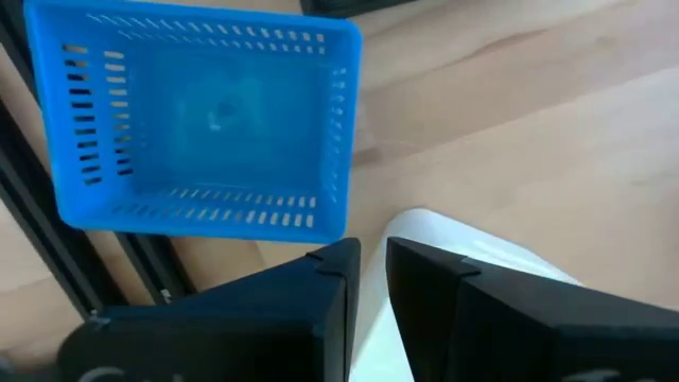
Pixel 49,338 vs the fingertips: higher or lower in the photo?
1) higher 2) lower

2)

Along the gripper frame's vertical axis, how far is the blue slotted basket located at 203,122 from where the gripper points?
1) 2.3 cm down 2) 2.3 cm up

2)

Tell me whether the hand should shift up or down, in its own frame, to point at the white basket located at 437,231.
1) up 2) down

2)

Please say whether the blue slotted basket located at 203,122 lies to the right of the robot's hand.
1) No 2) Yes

1)

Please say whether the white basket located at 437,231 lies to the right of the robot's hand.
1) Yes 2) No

1)

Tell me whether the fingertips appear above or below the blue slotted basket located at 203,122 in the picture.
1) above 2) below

2)

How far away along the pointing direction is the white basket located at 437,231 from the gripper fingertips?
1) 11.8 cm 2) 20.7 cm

1)

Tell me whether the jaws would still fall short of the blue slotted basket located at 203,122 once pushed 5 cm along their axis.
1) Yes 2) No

1)

